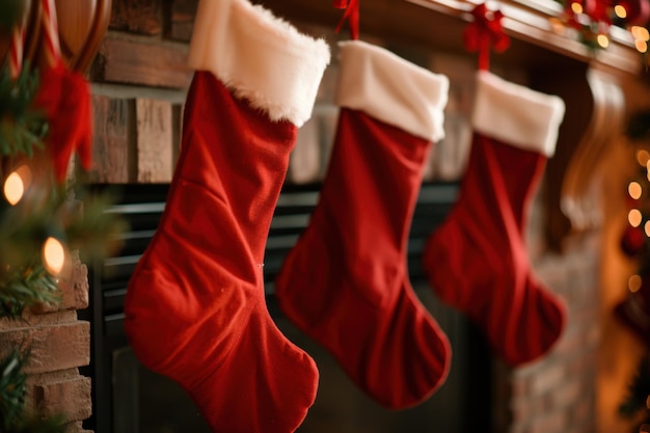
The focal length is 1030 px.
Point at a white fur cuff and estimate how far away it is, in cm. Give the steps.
Position in the image: (391, 89)
Edge pixels: (341, 60), (443, 118)
Size in pixels = √((443 − 341)² + (118 − 60)²) = 117 px
Physical size ≈ 14.8 cm
Depth = focal length × physical size / size in pixels = 1030 × 14.8 / 117 = 130.3 cm
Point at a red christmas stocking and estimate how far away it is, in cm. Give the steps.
Position in the image: (372, 234)
Edge pixels: (369, 393), (378, 50)
Size in pixels = √((378 − 369)² + (393 − 50)²) = 343 px
Physical size ≈ 43.5 cm
Depth = focal length × physical size / size in pixels = 1030 × 43.5 / 343 = 130.6 cm
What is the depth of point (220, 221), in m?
1.088
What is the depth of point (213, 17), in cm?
107.9
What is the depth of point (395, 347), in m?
1.315
